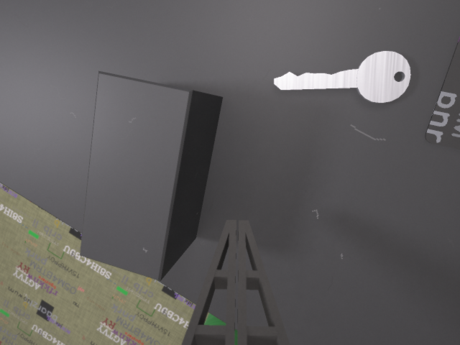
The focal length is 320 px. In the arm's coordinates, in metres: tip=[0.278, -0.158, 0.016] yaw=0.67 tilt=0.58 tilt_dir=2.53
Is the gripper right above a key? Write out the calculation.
Key: at (363, 78)
Going straight down, the gripper lands at: (250, 202)
Offset right in the image ≈ 0.046 m
Offset up in the image ≈ 0.055 m
Image right, in the arm's axes = (cos(yaw), sin(yaw)) = (cos(0.67), sin(0.67)) = (0.784, 0.621)
Image up, in the arm's axes = (-sin(yaw), cos(yaw)) = (-0.621, 0.784)
Move = offset right × image right + offset up × image up = 0.046 × (0.784, 0.621) + 0.055 × (-0.621, 0.784) = (0.002, 0.072) m
New position = tip + move = (0.278, -0.158) + (0.002, 0.072) = (0.280, -0.086) m
Length of the move = √(0.002² + 0.072²) = 0.072 m
Lined up (within 0.02 m)? 0.072 ≥ 0.02, so no
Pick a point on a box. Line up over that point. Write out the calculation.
Box: at (146, 172)
Going straight down, the gripper lands at: (250, 202)
Offset right in the image ≈ -0.029 m
Offset up in the image ≈ 0.021 m
Image right, in the arm's axes = (cos(yaw), sin(yaw)) = (cos(0.67), sin(0.67)) = (0.784, 0.621)
Image up, in the arm's axes = (-sin(yaw), cos(yaw)) = (-0.621, 0.784)
Move = offset right × image right + offset up × image up = -0.029 × (0.784, 0.621) + 0.021 × (-0.621, 0.784) = (-0.036, -0.002) m
New position = tip + move = (0.278, -0.158) + (-0.036, -0.002) = (0.242, -0.160) m
Length of the move = √((-0.036)² + (-0.002)²) = 0.036 m
Already lined up (within 0.02 m)? 0.036 ≥ 0.02, so no
